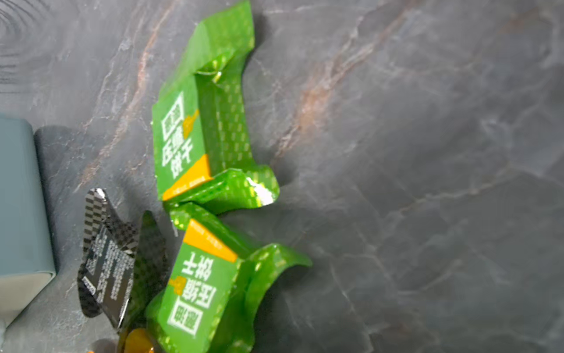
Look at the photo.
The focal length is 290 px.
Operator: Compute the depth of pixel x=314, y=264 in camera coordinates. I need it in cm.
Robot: 10.1 cm
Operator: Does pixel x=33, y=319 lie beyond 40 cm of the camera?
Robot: No
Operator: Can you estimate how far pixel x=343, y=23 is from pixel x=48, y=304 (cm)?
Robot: 26.4 cm
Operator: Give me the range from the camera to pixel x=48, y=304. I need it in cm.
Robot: 20.7 cm
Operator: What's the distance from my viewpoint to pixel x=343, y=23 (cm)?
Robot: 10.5 cm
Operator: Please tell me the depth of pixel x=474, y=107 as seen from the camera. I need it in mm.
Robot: 83 mm
